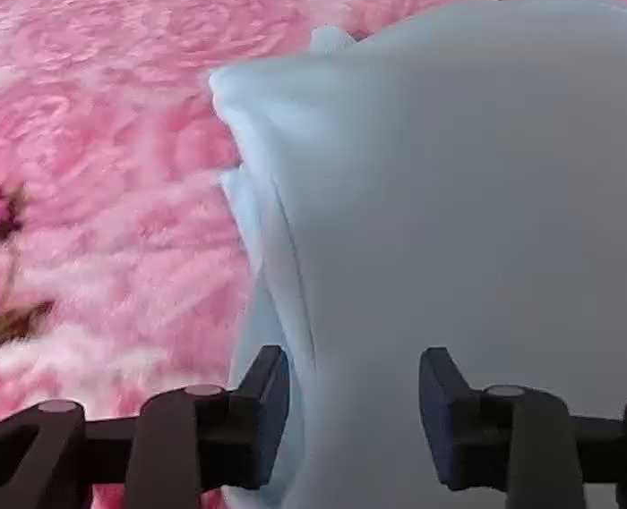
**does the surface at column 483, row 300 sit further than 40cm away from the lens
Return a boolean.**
false

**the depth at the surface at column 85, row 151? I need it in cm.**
about 33.1cm

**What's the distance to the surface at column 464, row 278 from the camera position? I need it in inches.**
about 8.6in

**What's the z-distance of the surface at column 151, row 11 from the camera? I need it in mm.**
about 429mm

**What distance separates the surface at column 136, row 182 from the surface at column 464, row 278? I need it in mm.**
about 171mm

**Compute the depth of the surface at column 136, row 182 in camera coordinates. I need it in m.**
about 0.313m

